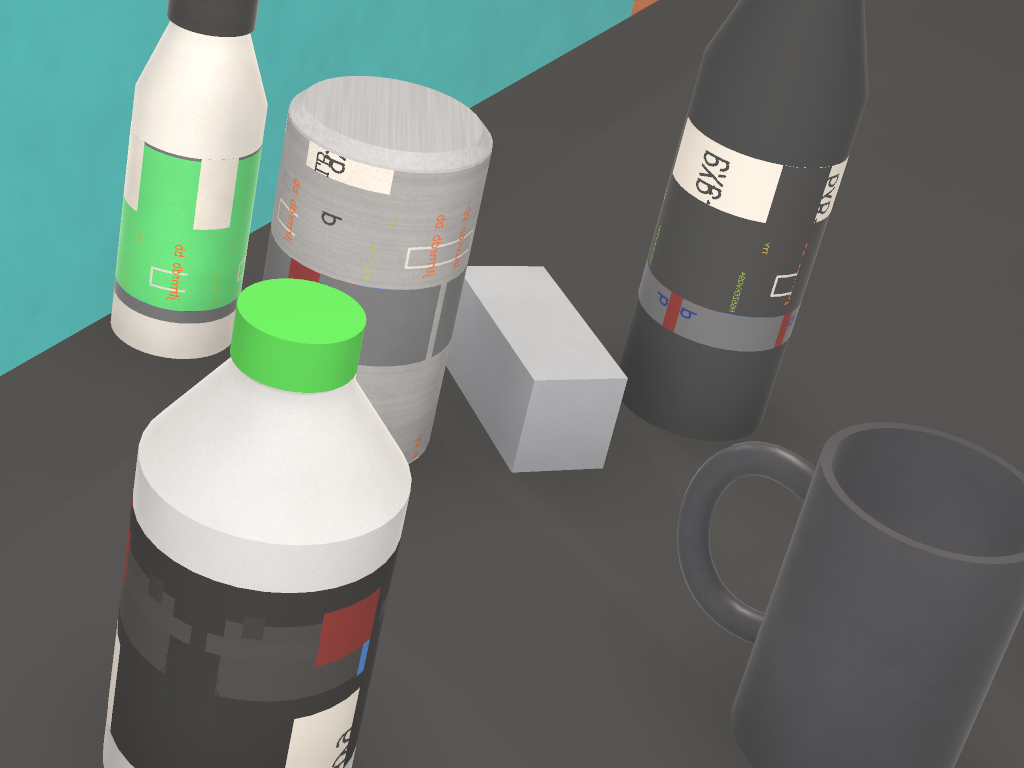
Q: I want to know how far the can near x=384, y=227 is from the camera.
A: 21.8 inches.
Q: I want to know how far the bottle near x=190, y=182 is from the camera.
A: 24.1 inches.
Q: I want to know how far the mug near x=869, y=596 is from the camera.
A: 18.8 inches.
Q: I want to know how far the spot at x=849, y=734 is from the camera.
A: 19.6 inches.
